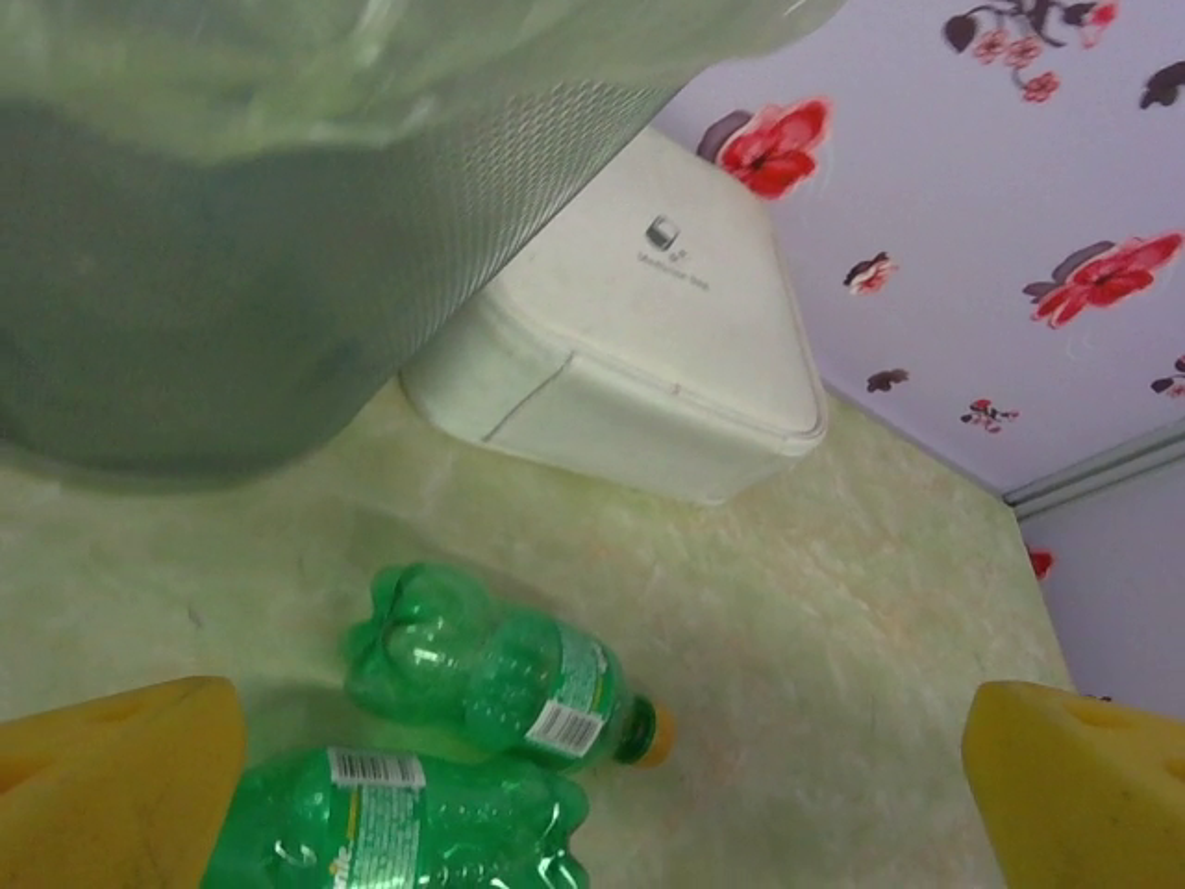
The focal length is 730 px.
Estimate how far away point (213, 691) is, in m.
0.087
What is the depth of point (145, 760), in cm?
7.4
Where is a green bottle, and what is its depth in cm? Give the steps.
Location: (447, 656)
Edge pixels: (488, 751), (536, 609)
Apparent size = √((536 − 488)² + (751 − 609)²) = 150 px
True size ≈ 5.7 cm
Depth = focal length × true size / apparent size = 730 × 5.7 / 150 = 27.7 cm
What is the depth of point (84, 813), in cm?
6.5
